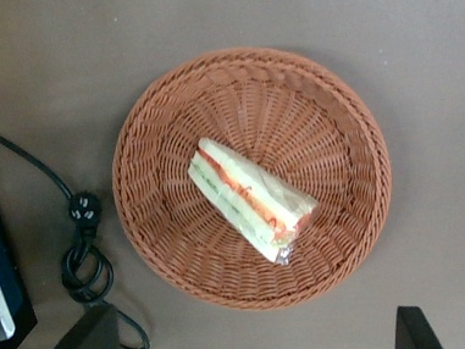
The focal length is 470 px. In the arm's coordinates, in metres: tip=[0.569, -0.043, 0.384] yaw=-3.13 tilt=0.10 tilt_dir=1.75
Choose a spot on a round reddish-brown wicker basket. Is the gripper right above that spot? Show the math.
Round reddish-brown wicker basket: at (272, 105)
Going straight down, the gripper lands at: (277, 122)
Error right in the picture ≈ -0.006 m
Error up in the picture ≈ 0.018 m
Picture right, in the arm's axes = (cos(yaw), sin(yaw)) = (cos(-3.13), sin(-3.13)) = (-1.000, -0.012)
Picture up, in the arm's axes = (-sin(yaw), cos(yaw)) = (0.012, -1.000)
Move = error right × picture right + error up × picture up = -0.006 × (-1.000, -0.012) + 0.018 × (0.012, -1.000) = (0.006, -0.018) m
Target = tip + move = (0.569, -0.043) + (0.006, -0.018) = (0.575, -0.061) m
Distance to move = √(0.006² + (-0.018)²) = 0.019 m
Lined up (within 0.02 m)? 0.019 < 0.02, so yes
